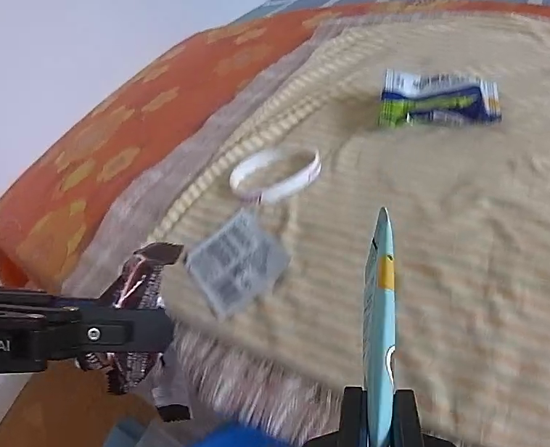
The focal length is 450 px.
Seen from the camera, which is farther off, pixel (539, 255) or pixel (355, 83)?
pixel (355, 83)
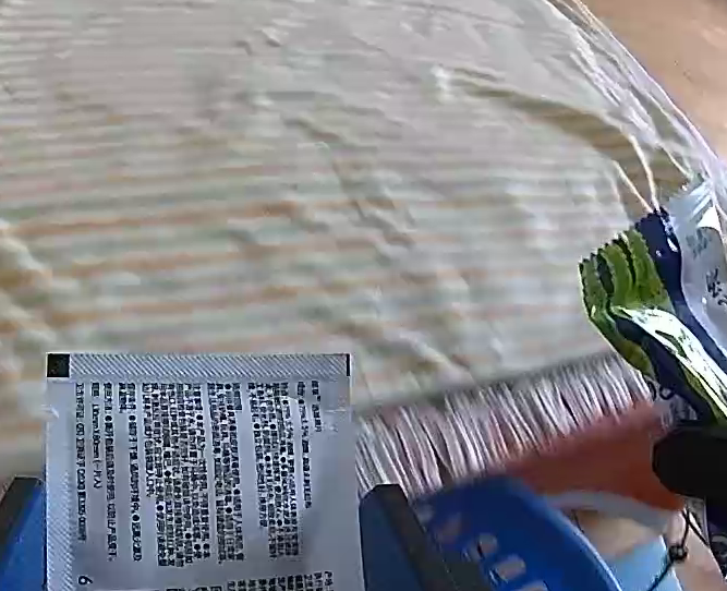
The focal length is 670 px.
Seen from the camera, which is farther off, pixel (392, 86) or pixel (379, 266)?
pixel (392, 86)
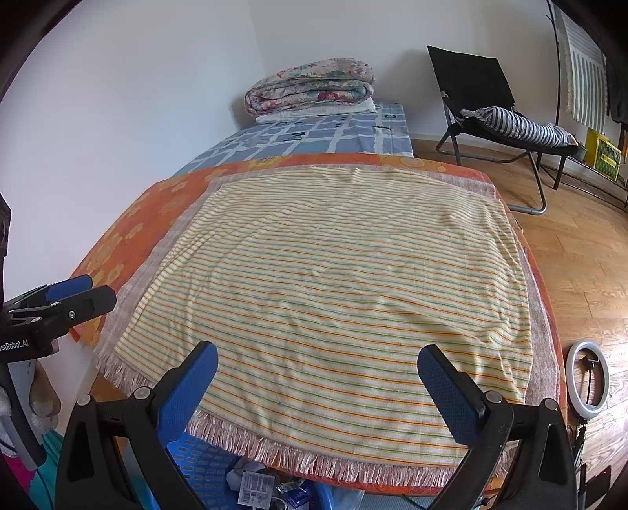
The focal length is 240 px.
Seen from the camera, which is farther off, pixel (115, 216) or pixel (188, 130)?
pixel (188, 130)
